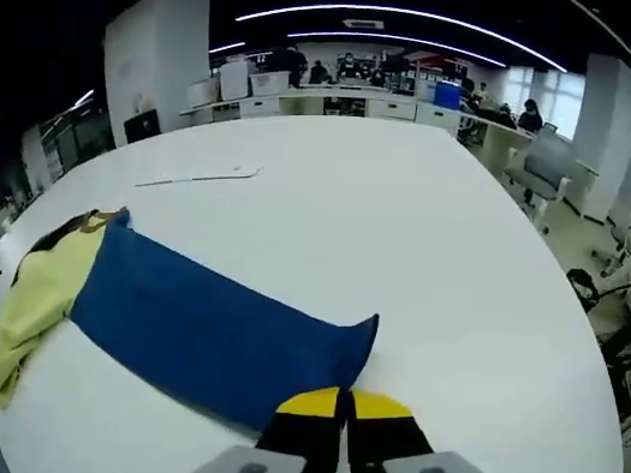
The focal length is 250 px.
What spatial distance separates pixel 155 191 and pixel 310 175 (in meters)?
0.286

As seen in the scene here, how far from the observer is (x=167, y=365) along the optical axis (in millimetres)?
138

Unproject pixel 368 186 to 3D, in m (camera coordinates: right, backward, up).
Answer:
(0.072, -0.343, 0.070)

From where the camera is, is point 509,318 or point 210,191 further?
point 210,191

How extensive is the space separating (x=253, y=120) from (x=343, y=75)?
4969 millimetres

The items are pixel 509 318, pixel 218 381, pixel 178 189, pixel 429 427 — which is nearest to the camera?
pixel 429 427

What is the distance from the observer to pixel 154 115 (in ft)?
6.535

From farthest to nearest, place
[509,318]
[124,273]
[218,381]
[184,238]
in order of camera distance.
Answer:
[184,238]
[124,273]
[509,318]
[218,381]

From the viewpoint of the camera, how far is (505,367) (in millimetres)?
123

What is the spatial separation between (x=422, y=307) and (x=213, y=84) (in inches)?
110.91

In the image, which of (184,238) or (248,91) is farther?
(248,91)

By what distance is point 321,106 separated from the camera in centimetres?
417.1

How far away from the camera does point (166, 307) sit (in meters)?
0.175

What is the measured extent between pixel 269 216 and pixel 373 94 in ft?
7.123

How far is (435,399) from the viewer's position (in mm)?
117

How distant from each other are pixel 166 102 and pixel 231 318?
9.737 feet

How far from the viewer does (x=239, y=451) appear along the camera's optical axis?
0.165ft

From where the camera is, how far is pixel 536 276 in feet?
0.614

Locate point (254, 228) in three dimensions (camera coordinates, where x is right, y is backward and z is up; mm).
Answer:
(-66, -269, 9)

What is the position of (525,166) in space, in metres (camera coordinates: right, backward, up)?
(2.000, -1.785, 0.783)

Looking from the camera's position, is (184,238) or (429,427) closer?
(429,427)

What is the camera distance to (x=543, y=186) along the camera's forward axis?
1.563 m

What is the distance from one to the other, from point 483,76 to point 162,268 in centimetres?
573.1
